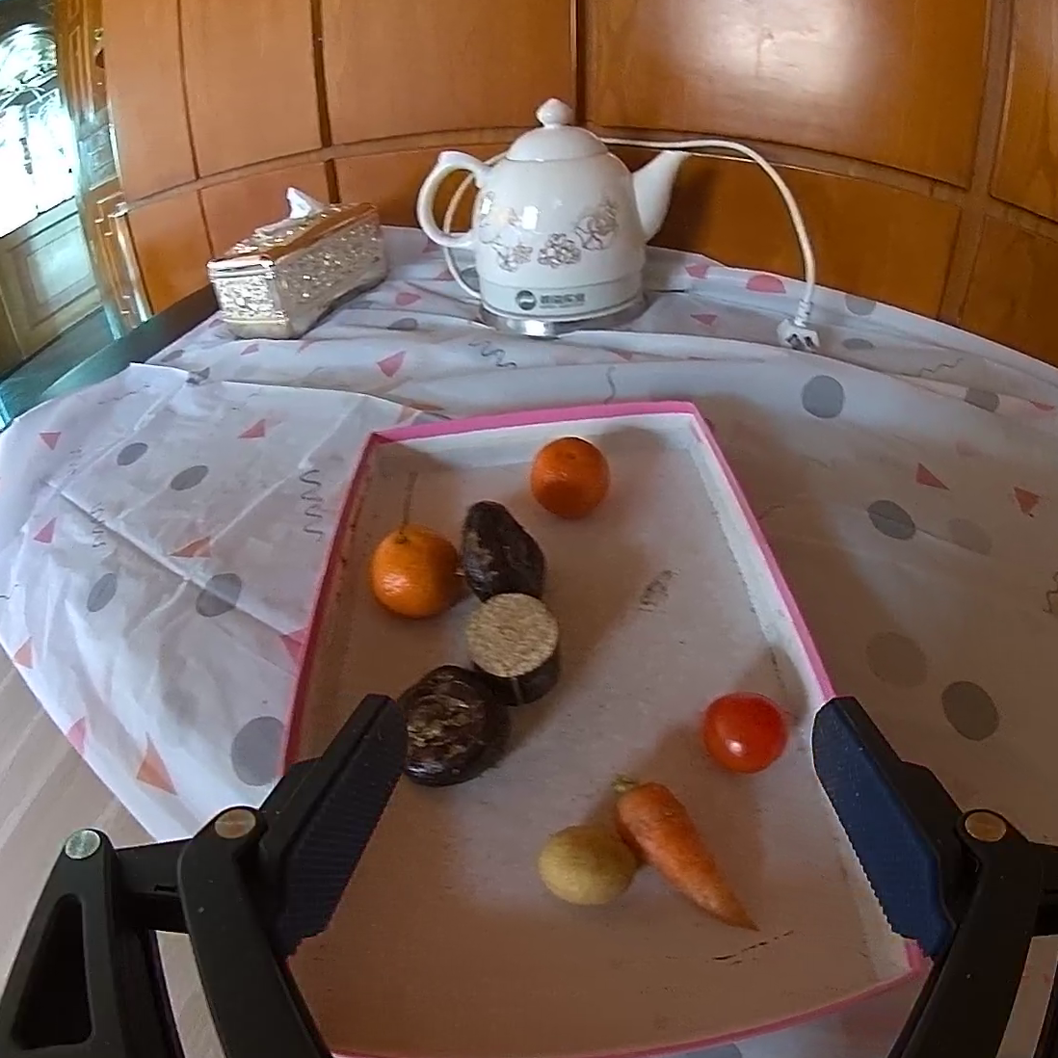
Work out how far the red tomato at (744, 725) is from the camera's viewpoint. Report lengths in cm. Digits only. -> 19.0
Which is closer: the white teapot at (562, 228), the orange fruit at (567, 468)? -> orange fruit
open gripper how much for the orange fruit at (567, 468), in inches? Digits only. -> 1.5
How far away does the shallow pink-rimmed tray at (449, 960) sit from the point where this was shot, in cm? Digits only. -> 14.9
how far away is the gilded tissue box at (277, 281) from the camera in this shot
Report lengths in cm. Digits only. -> 46.6
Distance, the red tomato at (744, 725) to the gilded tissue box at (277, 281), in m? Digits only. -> 0.549
